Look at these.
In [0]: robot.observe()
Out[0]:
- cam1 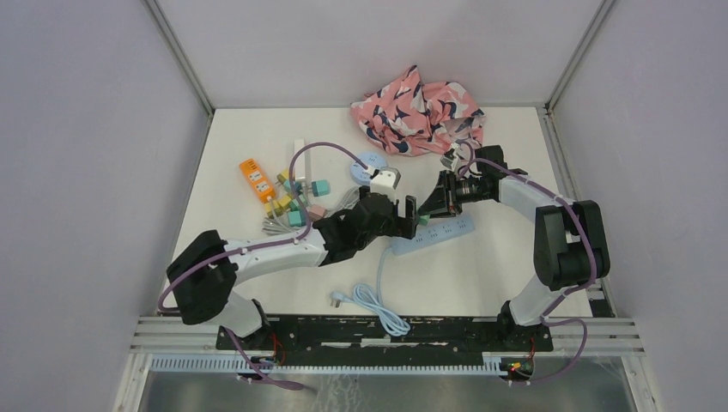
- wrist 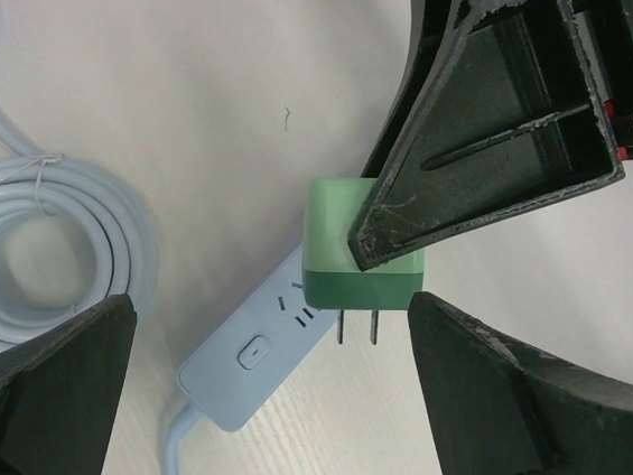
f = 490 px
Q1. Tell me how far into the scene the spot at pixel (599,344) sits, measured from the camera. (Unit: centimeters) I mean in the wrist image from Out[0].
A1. Approximately 37.7 cm.

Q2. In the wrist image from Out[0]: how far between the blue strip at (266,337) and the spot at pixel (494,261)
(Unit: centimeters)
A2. Approximately 18.7 cm.

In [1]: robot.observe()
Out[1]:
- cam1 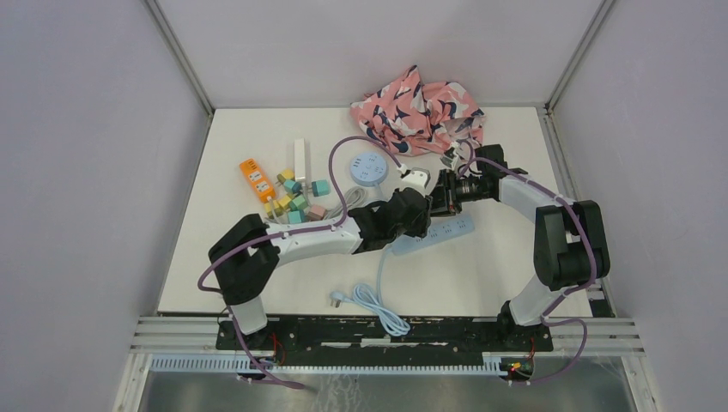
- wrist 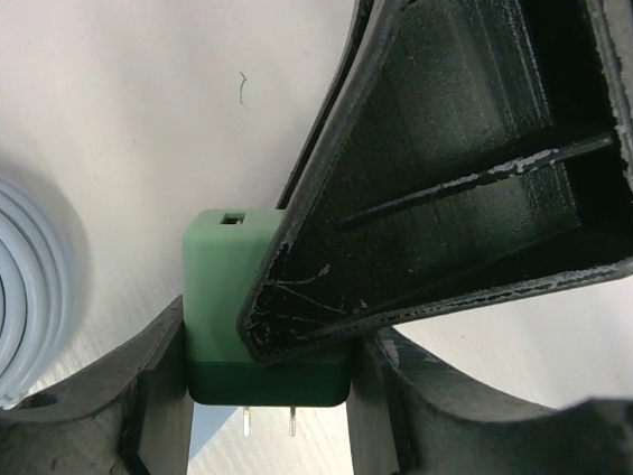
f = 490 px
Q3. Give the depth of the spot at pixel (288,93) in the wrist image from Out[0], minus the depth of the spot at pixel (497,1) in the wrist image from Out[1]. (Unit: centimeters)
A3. 23.2 cm.

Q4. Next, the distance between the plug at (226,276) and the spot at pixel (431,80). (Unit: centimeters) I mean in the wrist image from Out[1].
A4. Approximately 5.9 cm.

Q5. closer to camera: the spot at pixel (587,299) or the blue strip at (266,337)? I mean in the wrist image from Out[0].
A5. The blue strip at (266,337).

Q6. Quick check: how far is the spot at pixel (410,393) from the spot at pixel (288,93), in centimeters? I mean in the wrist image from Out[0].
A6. Approximately 20.8 cm.

